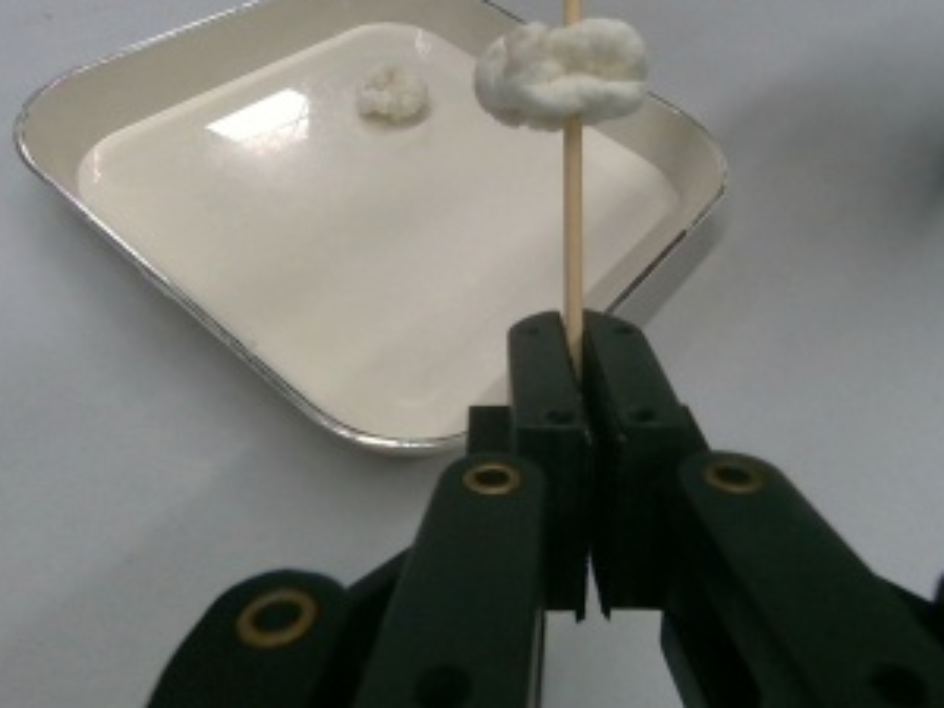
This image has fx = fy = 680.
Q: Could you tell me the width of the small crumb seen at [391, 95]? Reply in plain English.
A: In reality, the small crumb seen at [391, 95] is 2.1 cm wide.
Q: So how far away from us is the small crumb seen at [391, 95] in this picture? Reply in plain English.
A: The depth of the small crumb seen at [391, 95] is 20.4 cm.
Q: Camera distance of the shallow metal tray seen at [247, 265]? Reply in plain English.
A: From the lens, the shallow metal tray seen at [247, 265] is about 16.8 cm away.
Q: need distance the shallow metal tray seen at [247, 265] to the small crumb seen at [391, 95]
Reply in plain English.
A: The shallow metal tray seen at [247, 265] and the small crumb seen at [391, 95] are 7.2 cm apart.
